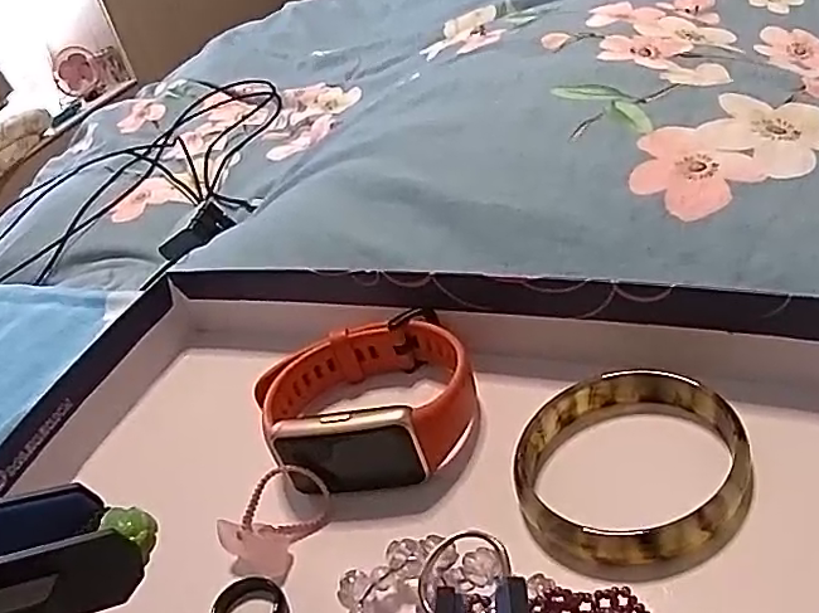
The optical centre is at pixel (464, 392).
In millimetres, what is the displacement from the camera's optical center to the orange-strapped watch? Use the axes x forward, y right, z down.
211, -29, 8
